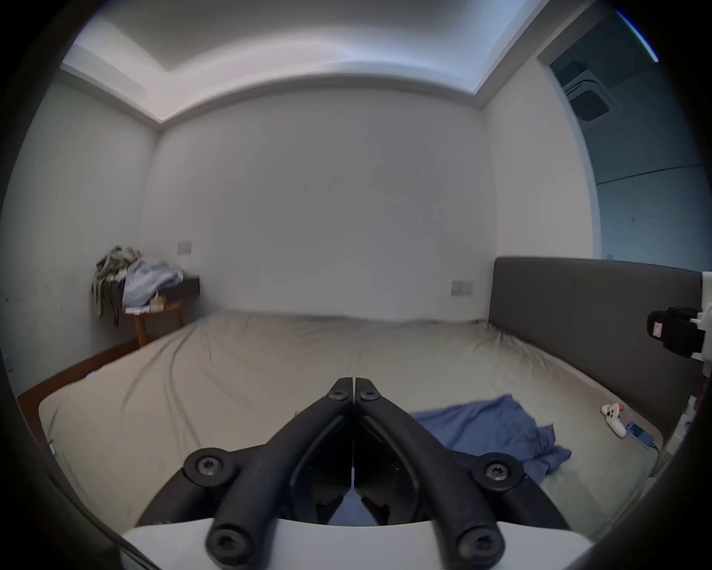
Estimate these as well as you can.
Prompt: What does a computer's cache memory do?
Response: It keeps frequently used data close to the processor so it can be reached more quickly.

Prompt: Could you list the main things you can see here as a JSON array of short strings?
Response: ["bed", "headboard", "crumpled cloth", "wooden stool", "pile of clothes", "wall sockets or switches", "white game controller-like object", "black gripper"]

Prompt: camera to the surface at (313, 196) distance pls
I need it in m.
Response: Approx. 1.31 meters.

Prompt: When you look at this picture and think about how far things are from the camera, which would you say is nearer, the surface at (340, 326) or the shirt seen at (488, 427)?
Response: The shirt seen at (488, 427).

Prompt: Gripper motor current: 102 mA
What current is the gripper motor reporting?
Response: The gripper motor current is 102 mA.

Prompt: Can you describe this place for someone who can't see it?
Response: It is a plain bedroom with pale walls and a recessed, lit ceiling, seen through a wide round lens. A large bed with a light sheet fills most of the floor, with a crumpled piece of fabric lying on it and a heap of clothes on furniture in the far left corner. The black jaws of a gripper stand closed in the foreground.

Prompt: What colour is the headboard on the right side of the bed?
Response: The headboard is dark grey.

